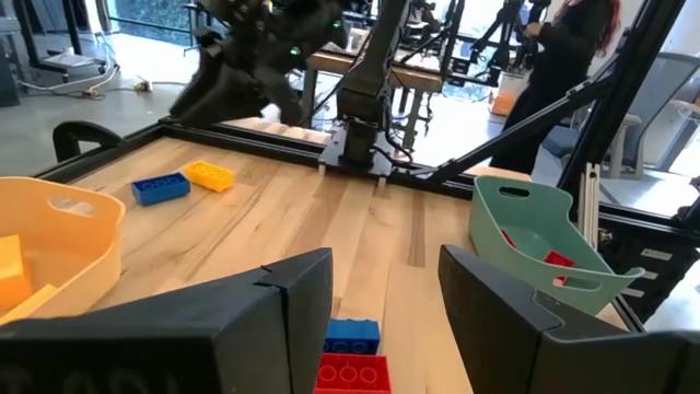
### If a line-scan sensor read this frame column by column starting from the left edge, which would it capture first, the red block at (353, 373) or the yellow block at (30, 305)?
The yellow block.

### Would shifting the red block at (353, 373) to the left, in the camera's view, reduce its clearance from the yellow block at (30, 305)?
Yes.

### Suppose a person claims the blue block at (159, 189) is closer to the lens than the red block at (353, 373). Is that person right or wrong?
Wrong.

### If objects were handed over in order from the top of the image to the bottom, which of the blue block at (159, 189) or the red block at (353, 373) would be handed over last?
The red block.

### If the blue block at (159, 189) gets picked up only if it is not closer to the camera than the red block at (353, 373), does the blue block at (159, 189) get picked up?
Yes.

